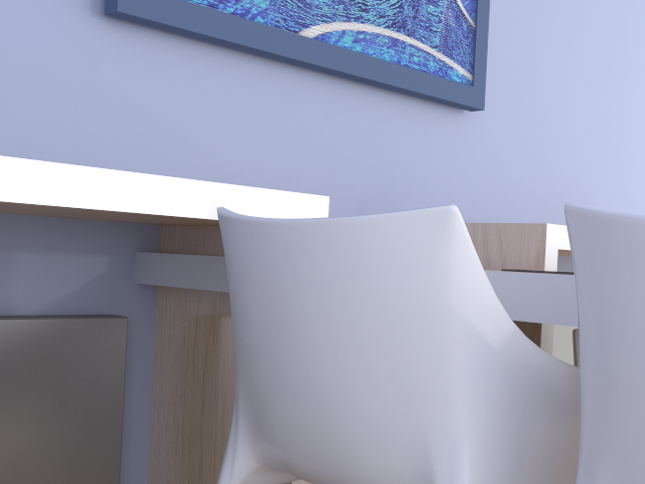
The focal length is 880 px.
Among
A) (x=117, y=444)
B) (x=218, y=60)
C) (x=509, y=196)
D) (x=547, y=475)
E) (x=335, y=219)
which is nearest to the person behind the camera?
(x=335, y=219)

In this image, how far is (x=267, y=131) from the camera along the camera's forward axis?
215cm

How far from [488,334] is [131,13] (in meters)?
1.11

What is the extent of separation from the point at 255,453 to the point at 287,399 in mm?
175

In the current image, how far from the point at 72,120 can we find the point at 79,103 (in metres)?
0.04

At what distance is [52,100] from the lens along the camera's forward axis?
176 centimetres

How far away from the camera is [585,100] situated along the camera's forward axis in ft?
10.5

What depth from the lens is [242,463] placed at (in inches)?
51.3

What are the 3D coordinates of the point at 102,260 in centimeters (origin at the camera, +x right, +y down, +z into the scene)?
(-46, 4, 184)

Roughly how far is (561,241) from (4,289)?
133 cm

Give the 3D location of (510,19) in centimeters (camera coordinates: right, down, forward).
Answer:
(61, -72, 286)

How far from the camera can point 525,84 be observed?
293 cm

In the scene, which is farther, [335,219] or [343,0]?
[343,0]

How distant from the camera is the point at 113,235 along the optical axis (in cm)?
186

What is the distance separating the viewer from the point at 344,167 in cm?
234

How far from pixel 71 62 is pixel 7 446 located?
2.48ft

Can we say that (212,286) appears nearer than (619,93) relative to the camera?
Yes

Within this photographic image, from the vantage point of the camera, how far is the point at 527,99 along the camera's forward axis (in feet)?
9.64

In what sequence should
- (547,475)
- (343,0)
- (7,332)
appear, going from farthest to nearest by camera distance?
(343,0) > (7,332) > (547,475)

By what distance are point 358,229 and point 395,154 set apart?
4.81 ft

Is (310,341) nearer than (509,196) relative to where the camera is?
Yes

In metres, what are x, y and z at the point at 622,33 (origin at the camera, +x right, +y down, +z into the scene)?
(1.15, -0.80, 3.39)

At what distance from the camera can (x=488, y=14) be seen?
2.65 metres
